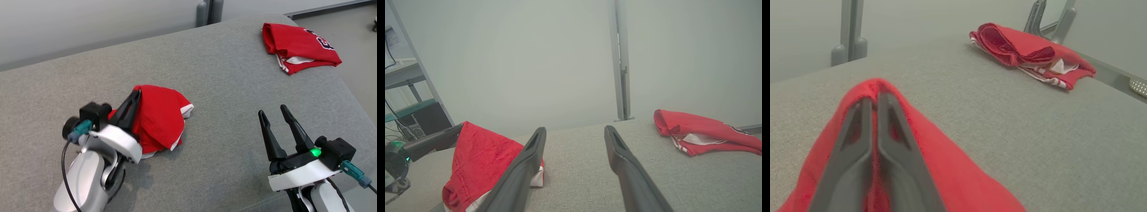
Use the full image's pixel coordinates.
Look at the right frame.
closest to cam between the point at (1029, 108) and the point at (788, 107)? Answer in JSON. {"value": "point at (788, 107)"}
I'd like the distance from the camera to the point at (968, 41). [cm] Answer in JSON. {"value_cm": 57}
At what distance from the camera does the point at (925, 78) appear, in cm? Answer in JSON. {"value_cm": 41}
